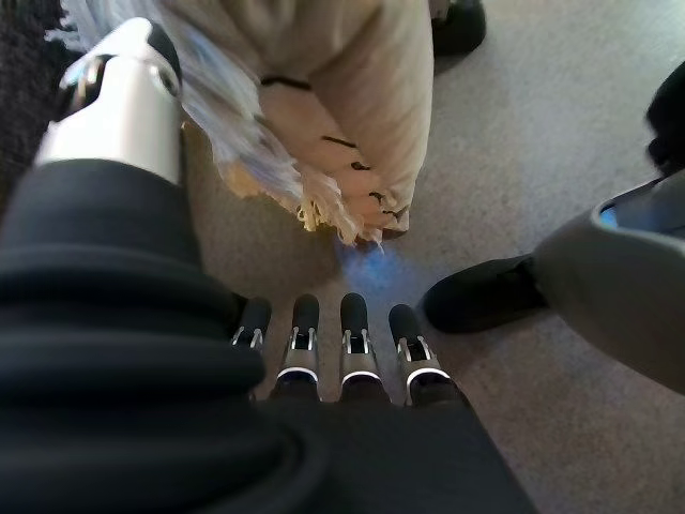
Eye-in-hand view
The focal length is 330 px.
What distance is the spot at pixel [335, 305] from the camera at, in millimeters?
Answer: 422 millimeters
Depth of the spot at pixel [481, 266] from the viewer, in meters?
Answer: 0.392 meters
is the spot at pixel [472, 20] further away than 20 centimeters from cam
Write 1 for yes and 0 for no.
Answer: 1
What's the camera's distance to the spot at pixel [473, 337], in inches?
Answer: 15.9 inches
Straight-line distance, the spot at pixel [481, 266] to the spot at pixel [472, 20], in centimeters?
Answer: 32.1 centimeters
